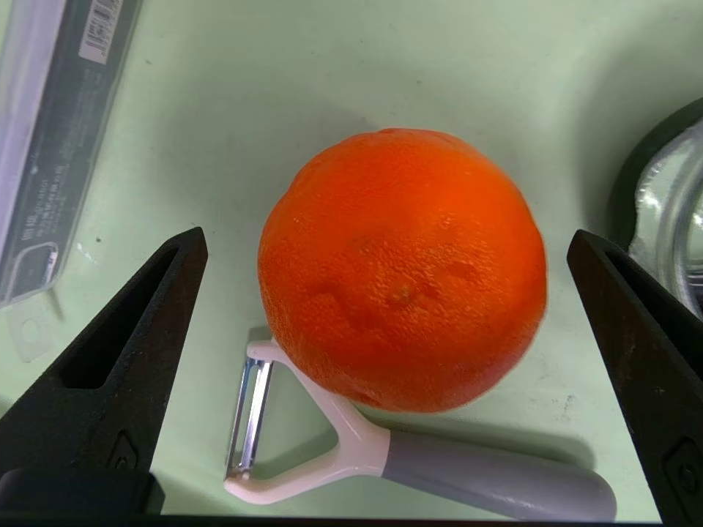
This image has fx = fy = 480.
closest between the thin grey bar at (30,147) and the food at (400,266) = the food
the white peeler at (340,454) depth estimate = 17.3 centimeters
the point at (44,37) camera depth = 12.3 centimeters
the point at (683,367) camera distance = 7.7 centimeters
